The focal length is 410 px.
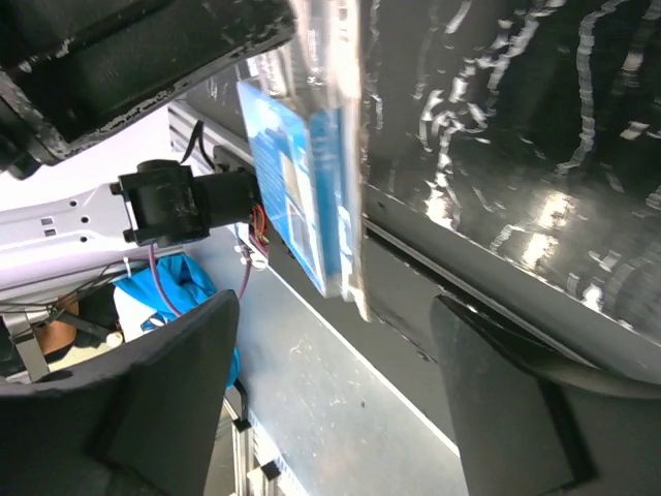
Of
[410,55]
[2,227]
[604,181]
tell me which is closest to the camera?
[604,181]

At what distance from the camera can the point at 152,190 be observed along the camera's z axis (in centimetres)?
40.1

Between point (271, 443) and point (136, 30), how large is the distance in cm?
67.2

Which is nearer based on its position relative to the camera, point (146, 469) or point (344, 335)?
point (146, 469)

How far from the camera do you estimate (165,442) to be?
0.090 metres

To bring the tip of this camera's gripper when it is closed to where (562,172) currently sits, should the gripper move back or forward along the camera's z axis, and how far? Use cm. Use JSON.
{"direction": "forward", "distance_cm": 6.2}

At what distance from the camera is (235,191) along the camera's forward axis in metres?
0.462

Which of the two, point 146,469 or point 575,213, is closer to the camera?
point 146,469

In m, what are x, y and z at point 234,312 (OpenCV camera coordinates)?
(-0.037, 0.022, 0.151)

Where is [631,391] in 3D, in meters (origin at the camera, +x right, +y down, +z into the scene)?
(0.046, 0.022, 0.062)

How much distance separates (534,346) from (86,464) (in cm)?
9.3

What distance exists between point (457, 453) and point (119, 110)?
0.325 meters

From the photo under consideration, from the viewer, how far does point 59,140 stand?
110 mm

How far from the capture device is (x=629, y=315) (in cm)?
20.2

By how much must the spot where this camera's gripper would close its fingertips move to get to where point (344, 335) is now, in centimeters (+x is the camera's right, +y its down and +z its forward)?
(1.2, 6.4, 26.0)

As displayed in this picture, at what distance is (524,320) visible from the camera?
9.99 inches

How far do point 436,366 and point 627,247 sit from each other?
0.163 m

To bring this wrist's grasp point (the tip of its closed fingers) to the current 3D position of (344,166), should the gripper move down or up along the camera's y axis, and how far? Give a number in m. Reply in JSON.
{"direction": "up", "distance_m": 0.046}

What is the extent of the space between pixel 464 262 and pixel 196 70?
0.214 meters

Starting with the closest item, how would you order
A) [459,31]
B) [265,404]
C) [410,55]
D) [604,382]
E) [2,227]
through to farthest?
[604,382] < [459,31] < [410,55] < [2,227] < [265,404]

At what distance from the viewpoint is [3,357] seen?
70.3cm

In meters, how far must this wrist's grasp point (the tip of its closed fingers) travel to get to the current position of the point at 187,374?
0.060

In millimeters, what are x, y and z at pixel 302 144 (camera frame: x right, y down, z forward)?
(-11, -35, 131)

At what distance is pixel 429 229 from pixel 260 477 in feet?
2.140

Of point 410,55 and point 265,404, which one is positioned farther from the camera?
point 265,404

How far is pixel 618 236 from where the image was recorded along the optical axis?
19.8cm

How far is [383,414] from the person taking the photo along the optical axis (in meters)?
0.389
